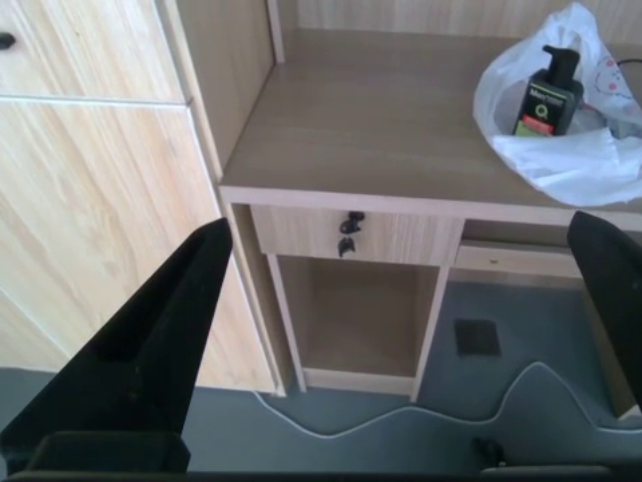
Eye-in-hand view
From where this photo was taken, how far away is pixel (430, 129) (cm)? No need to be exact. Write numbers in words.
sixty-one centimetres
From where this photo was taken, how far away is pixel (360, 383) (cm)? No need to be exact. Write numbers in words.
ninety-nine centimetres
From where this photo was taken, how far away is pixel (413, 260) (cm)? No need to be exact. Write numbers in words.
sixty-two centimetres
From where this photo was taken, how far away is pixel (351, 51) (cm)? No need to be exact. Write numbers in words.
seventy-six centimetres
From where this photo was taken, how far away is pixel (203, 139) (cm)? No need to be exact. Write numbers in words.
fifty-two centimetres
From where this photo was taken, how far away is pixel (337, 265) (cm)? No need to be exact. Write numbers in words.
one hundred twelve centimetres
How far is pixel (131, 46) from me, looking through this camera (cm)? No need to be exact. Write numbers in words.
forty-three centimetres
